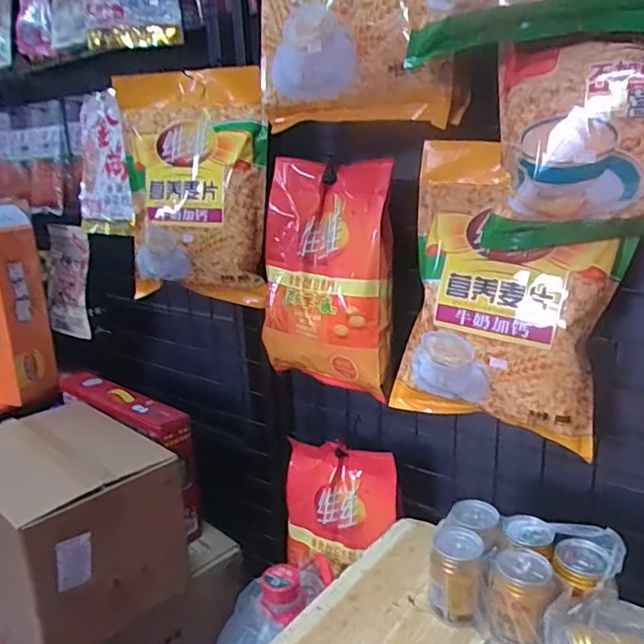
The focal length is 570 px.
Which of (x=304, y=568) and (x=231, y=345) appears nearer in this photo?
(x=304, y=568)

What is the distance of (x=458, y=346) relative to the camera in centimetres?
75.0

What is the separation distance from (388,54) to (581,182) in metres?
0.286

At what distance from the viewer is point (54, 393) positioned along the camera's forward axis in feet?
4.453

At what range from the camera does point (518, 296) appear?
705 mm

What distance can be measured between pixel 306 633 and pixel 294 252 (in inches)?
21.69

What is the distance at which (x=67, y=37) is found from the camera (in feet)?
3.709

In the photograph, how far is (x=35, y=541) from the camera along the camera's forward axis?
2.656 feet

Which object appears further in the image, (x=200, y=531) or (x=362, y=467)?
(x=200, y=531)

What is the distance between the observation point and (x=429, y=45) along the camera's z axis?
62.8cm

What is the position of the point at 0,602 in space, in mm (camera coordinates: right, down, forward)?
(-682, 594, 1207)

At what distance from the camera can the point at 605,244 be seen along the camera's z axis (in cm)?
66.3

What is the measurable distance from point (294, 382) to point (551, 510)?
1.659 feet

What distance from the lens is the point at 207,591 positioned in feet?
3.516

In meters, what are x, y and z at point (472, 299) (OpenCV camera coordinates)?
(0.195, -0.030, 0.737)

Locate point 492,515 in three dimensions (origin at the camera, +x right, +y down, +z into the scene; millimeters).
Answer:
(215, 244, 717)

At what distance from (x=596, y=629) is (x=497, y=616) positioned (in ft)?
0.375

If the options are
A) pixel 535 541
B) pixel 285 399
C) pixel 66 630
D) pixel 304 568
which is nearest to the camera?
pixel 535 541

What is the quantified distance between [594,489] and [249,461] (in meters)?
0.669

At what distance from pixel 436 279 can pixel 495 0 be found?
13.08 inches

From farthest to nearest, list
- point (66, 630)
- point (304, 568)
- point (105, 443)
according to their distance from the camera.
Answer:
1. point (105, 443)
2. point (304, 568)
3. point (66, 630)

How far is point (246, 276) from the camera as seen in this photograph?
0.968 m

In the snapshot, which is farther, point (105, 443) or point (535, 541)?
point (105, 443)
